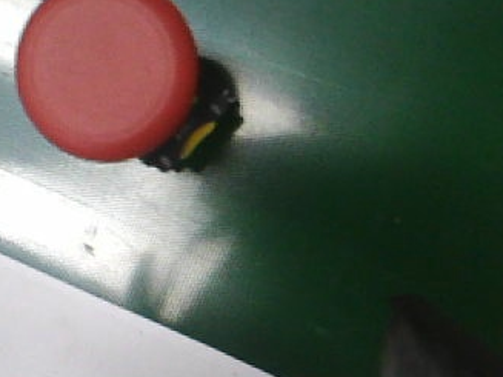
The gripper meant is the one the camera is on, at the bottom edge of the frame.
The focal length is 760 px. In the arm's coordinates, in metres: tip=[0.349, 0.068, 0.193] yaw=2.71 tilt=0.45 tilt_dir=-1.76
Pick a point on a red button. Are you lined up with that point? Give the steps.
Red button: at (108, 56)
Spot straight below the gripper: (233, 288)
Error right in the picture ~ -0.018 m
Error up in the picture ~ 0.052 m
Picture right, in the arm's axes = (cos(yaw), sin(yaw)) = (cos(2.71), sin(2.71)) = (-0.908, 0.418)
Picture up, in the arm's axes = (-sin(yaw), cos(yaw)) = (-0.418, -0.908)
Move = error right * picture right + error up * picture up = -0.018 * (-0.908, 0.418) + 0.052 * (-0.418, -0.908) = (-0.005, -0.055) m
Goal = tip + move = (0.349, 0.068) + (-0.005, -0.055) = (0.344, 0.013) m
Length of the move = sqrt((-0.005)**2 + (-0.055)**2) = 0.055 m
Lined up (within 0.02 m)? 0.055 >= 0.02, so no
